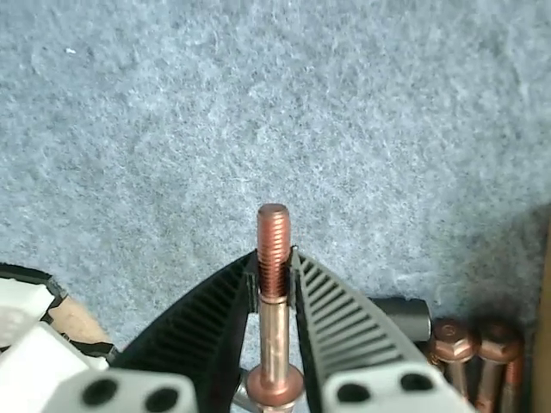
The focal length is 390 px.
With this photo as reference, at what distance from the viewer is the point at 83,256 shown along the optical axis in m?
0.185

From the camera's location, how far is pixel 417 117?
140 mm

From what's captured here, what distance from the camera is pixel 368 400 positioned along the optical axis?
0.236 ft

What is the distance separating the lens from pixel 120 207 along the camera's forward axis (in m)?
0.170

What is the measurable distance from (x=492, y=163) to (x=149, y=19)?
0.133 m

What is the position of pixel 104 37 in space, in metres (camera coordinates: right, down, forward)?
(-0.060, -0.060, 0.137)

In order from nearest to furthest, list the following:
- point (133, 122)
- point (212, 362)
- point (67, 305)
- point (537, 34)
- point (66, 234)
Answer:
point (212, 362), point (537, 34), point (133, 122), point (66, 234), point (67, 305)

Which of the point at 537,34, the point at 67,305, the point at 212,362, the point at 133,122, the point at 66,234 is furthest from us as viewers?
the point at 67,305

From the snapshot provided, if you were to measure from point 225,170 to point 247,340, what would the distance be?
9.3 cm

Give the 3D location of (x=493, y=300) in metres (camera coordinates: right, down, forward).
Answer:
(0.097, 0.042, 0.174)

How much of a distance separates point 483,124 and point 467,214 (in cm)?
3.7

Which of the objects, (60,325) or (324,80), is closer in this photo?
(324,80)

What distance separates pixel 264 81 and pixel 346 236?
0.072 m

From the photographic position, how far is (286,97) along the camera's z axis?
0.462 feet

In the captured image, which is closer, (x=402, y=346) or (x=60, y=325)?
(x=402, y=346)

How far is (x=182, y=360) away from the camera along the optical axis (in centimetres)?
8.6

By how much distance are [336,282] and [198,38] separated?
0.094m

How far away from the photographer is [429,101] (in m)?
0.137

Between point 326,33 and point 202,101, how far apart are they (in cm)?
5.0

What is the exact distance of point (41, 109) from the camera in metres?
0.152

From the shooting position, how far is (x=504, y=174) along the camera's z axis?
5.78 inches

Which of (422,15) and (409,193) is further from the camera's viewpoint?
(409,193)

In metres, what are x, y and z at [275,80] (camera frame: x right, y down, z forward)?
(0.000, -0.045, 0.138)
